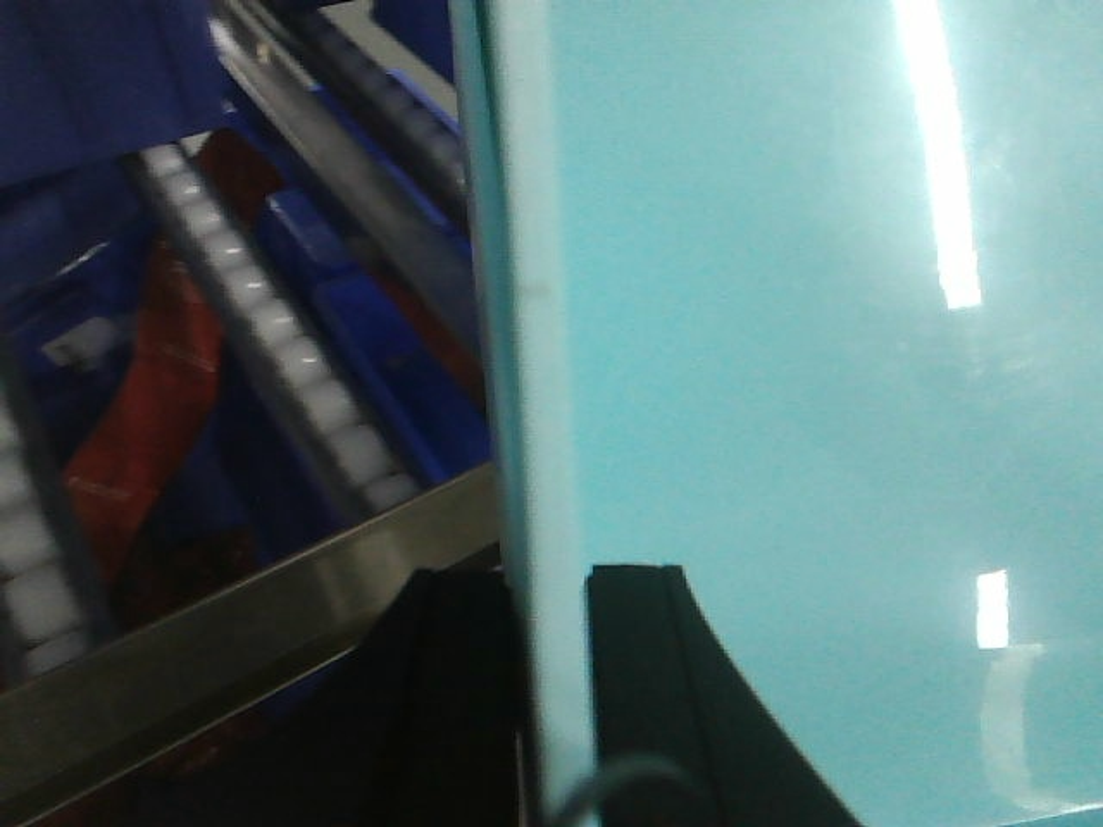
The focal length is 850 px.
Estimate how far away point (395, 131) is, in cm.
69.2
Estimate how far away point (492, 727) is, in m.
0.082
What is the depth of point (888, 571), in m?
0.181
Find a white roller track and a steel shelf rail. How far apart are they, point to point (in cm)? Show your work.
White roller track: at (295, 362), depth ≈ 49.9 cm
Steel shelf rail: at (226, 640), depth ≈ 36.6 cm
Difference in the image plane ≈ 12.1 cm
Depth difference = 49.9 − 36.6 = 13.3 cm
Straight-line distance = √(difference in the image plane² + depth difference²) = √(12.1² + 13.3²) = 18.0 cm
